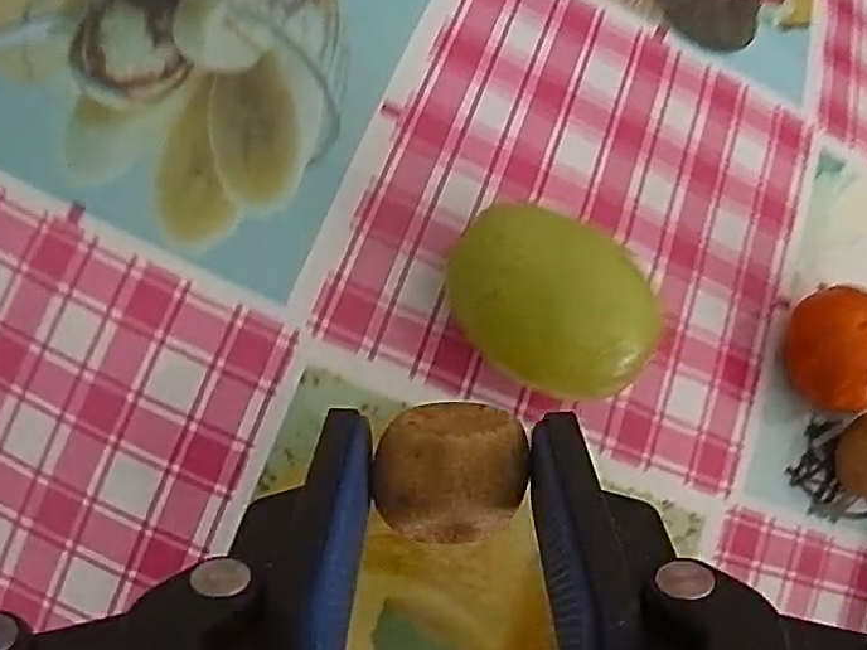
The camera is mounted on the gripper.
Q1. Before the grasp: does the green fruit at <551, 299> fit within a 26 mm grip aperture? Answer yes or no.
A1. No.

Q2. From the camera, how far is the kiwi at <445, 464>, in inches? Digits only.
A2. 5

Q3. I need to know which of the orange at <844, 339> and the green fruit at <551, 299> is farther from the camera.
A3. orange

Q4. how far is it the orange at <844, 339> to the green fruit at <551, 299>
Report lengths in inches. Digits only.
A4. 4

